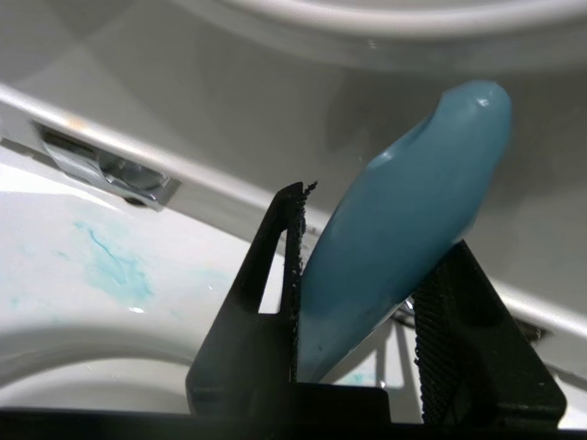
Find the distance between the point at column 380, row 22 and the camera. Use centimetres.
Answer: 8.5 centimetres
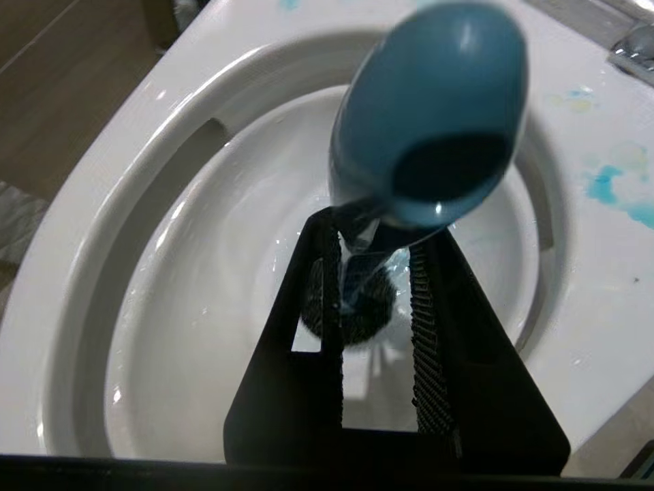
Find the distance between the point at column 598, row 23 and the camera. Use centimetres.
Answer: 26.5 centimetres
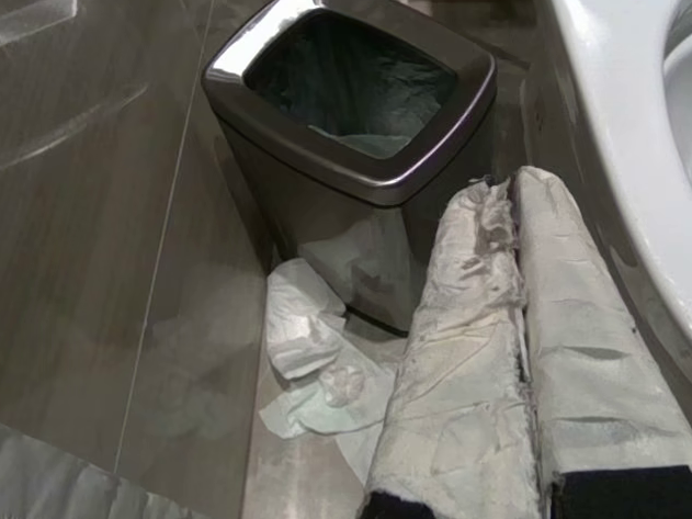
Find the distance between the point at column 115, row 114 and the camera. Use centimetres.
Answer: 51.4 centimetres
